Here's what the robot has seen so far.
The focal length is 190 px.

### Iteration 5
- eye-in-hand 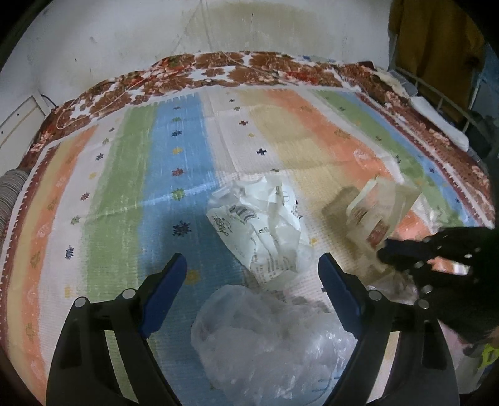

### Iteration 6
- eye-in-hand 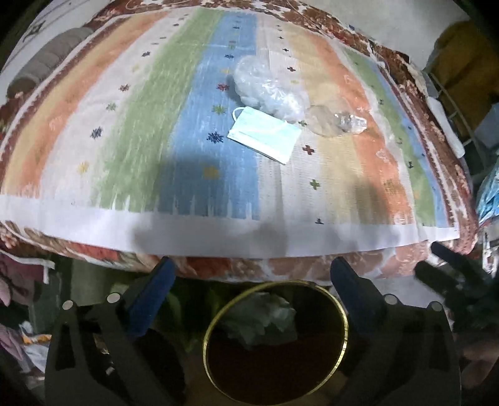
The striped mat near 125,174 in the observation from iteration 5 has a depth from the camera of 0.280m.
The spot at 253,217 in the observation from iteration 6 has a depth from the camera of 0.225m.
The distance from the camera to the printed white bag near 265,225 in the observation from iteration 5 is 0.183m.
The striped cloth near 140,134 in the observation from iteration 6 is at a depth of 0.224m.
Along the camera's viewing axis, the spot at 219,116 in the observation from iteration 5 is 0.400m out.
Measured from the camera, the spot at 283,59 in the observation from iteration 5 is 0.684m away.
